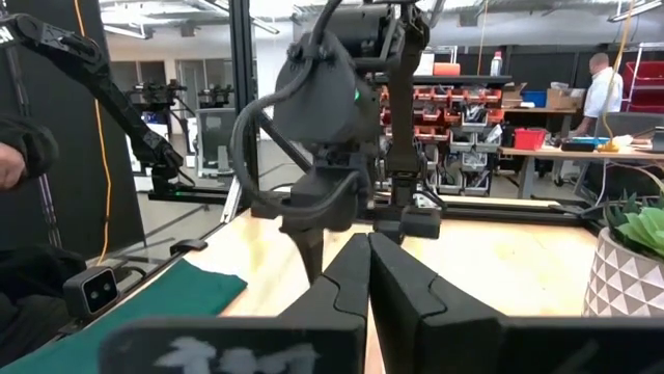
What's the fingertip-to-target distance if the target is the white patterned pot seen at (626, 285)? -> roughly 0.313 m
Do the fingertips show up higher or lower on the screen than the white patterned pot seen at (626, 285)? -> higher
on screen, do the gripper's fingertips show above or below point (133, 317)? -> above
